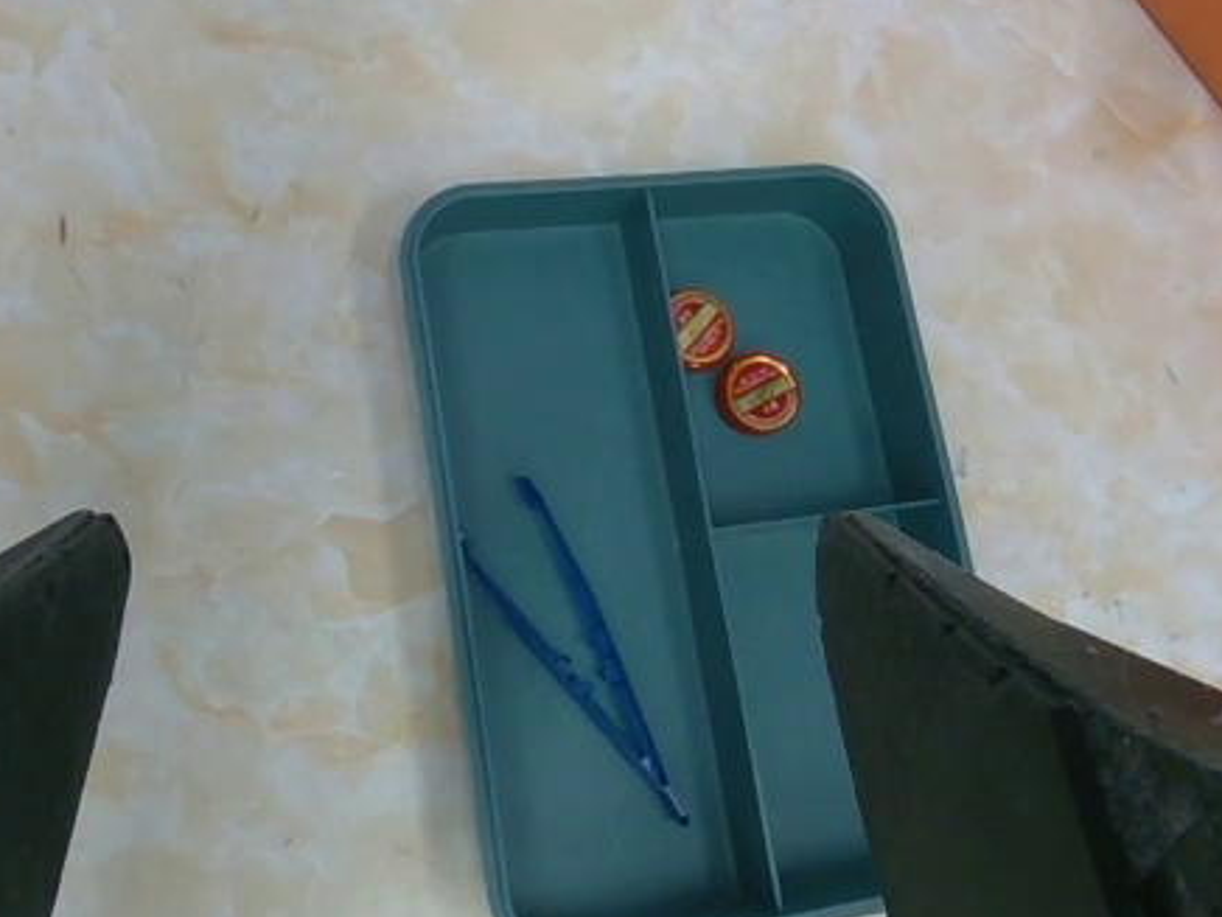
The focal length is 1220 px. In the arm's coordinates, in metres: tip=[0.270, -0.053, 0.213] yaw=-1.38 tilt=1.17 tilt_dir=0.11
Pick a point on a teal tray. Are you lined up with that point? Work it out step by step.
Teal tray: at (533, 363)
Going straight down, the gripper lands at: (332, 661)
Error right in the picture ≈ 0.058 m
Error up in the picture ≈ 0.090 m
Picture right, in the arm's axes = (cos(yaw), sin(yaw)) = (cos(-1.38), sin(-1.38)) = (0.190, -0.982)
Picture up, in the arm's axes = (-sin(yaw), cos(yaw)) = (0.982, 0.190)
Move = error right · picture right + error up · picture up = 0.058 · (0.190, -0.982) + 0.090 · (0.982, 0.190) = (0.099, -0.040) m
New position = tip + move = (0.270, -0.053) + (0.099, -0.040) = (0.369, -0.093) m
Distance to move = √(0.099² + (-0.040)²) = 0.107 m
Lined up (within 0.02 m)? 0.107 ≥ 0.02, so no
